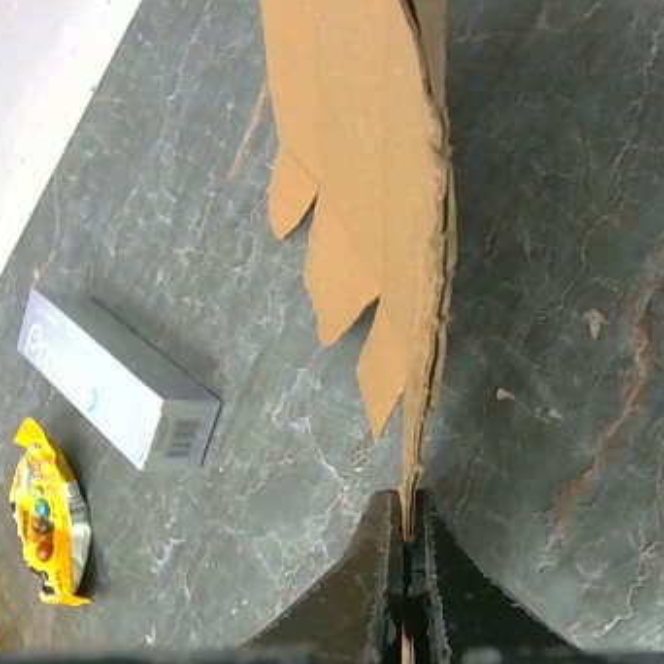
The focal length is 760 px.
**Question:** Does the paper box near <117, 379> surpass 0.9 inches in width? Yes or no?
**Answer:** yes

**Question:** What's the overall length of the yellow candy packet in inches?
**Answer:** 4.9 inches

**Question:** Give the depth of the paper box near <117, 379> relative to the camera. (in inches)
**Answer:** 16.4 inches

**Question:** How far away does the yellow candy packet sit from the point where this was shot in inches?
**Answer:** 19.6 inches

